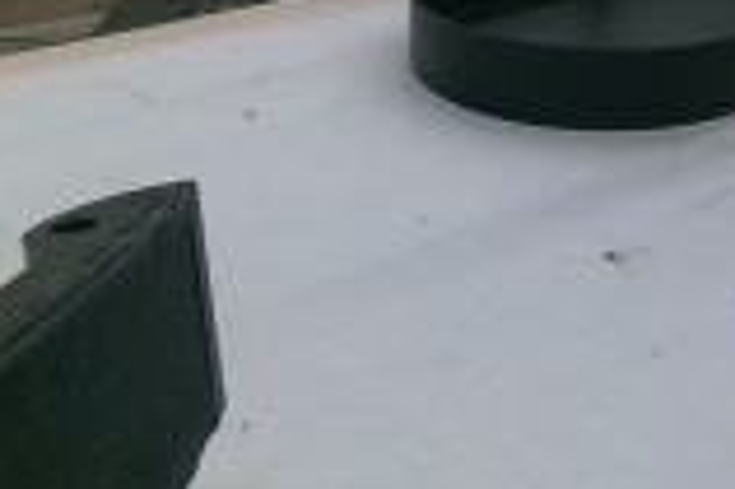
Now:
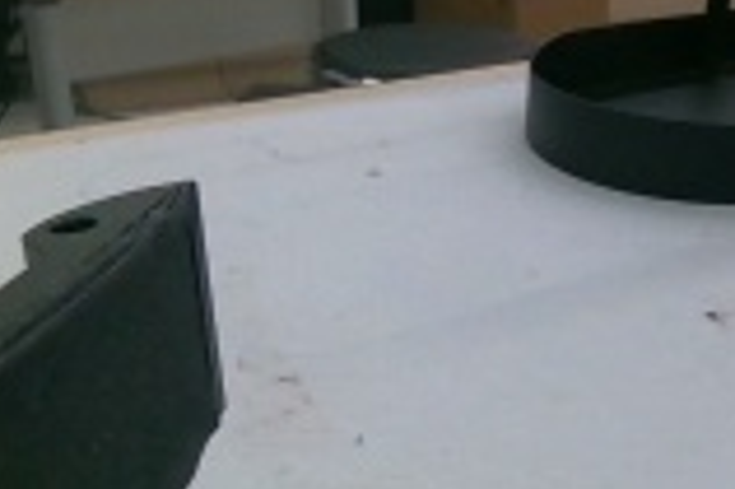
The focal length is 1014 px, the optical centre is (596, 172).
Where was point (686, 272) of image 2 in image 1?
[583, 209]
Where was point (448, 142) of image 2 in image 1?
[328, 74]
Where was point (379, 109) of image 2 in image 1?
[252, 39]
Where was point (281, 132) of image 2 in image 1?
[144, 72]
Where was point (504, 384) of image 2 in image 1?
[398, 348]
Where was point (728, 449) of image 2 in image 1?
[632, 404]
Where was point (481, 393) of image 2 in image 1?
[374, 361]
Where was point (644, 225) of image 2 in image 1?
[538, 159]
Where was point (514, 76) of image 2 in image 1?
out of view
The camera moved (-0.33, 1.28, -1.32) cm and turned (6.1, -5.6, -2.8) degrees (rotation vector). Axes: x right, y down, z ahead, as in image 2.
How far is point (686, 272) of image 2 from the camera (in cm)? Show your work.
Match in image 1: (583, 209)
Lens distortion: small
Without the rotation = (583, 209) rotated by (-6.1, 5.6, 2.8) degrees = (678, 320)
Parallax in y = 320 - 272 = 48 px
Pixels from centre = 320 - 172 = 148 px
Depth = (focal length * move down - pixels from centre * move ahead) / parallax = (1014 * 1.28 - 148 * (-1.32)) / 48 = (1297.92 - (-195.36)) / 48 = 1493.28 / 48 = 31.1 cm
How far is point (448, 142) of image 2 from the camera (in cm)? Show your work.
Match in image 1: (328, 74)
Lens distortion: small
Without the rotation = (328, 74) rotated by (-6.1, 5.6, 2.8) degrees = (435, 173)
Parallax in y = 173 - 142 = 31 px
Pixels from centre = 173 - 172 = 1 px
Depth = (focal length * move down - pixels from centre * move ahead) / parallax = (1014 * 1.28 - 1 * (-1.32)) / 31 = (1297.92 - (-1.32)) / 31 = 1299.24 / 31 = 41.9 cm
